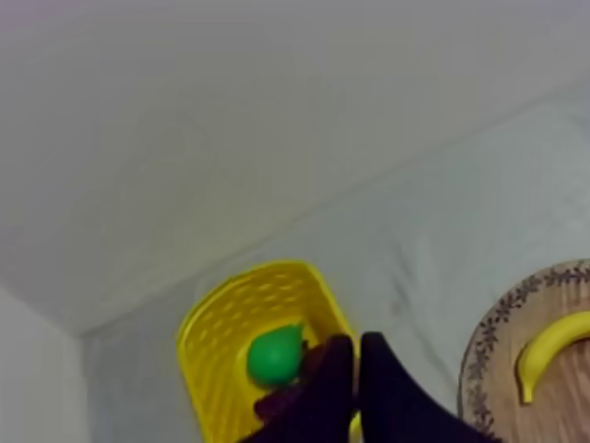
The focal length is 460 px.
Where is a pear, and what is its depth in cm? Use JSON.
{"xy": [274, 355], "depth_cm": 53.8}
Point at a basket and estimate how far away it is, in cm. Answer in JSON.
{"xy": [221, 337], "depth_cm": 54.0}
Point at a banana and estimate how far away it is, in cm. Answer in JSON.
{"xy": [555, 337], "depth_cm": 47.6}
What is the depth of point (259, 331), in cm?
57.1
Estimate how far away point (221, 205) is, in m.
0.619
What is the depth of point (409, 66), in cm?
57.7
